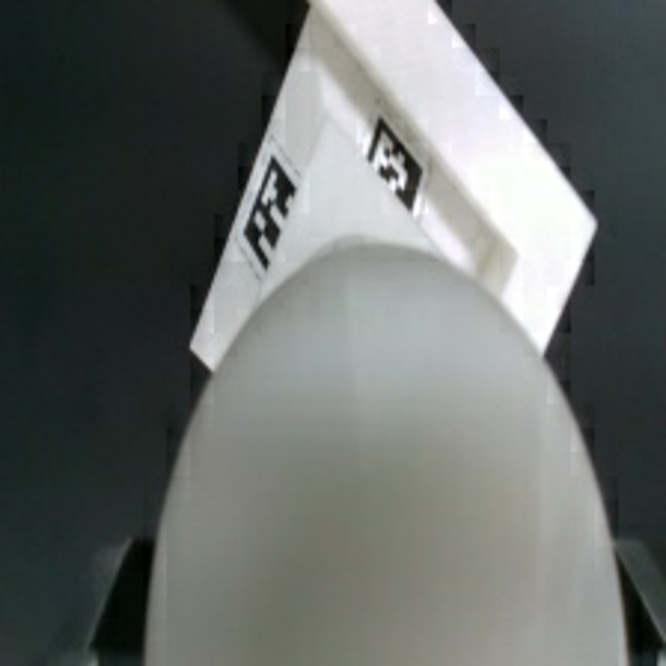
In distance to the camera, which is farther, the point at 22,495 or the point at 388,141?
the point at 22,495

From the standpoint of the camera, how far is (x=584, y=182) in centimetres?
19.0

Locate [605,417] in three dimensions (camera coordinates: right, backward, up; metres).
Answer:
(0.116, -0.204, -0.022)

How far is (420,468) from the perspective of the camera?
64 millimetres

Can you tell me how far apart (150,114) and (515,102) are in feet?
0.462

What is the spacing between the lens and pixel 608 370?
201 mm

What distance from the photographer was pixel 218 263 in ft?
0.614

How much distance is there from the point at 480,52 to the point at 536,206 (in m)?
0.043

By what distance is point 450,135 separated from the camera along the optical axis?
156 mm

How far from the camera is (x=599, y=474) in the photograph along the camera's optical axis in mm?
208

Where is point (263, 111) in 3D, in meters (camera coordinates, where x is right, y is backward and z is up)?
(-0.029, -0.180, 0.047)

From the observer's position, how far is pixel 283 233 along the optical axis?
0.125 meters

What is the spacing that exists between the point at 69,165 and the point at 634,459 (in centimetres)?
24.4

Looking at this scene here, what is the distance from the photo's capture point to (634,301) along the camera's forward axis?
198 mm

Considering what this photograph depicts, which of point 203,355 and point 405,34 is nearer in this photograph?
point 405,34

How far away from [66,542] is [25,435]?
30mm

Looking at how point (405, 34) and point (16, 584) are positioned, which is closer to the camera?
point (405, 34)

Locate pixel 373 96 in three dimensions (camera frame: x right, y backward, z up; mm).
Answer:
(13, -170, 47)

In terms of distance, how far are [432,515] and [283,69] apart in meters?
0.139

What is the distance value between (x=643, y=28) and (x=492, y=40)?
6.0cm

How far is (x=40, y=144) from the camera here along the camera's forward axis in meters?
0.178

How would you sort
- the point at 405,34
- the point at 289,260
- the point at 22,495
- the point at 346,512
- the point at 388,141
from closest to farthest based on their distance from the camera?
the point at 346,512
the point at 289,260
the point at 405,34
the point at 388,141
the point at 22,495

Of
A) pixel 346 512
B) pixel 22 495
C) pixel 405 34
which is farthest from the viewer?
pixel 22 495
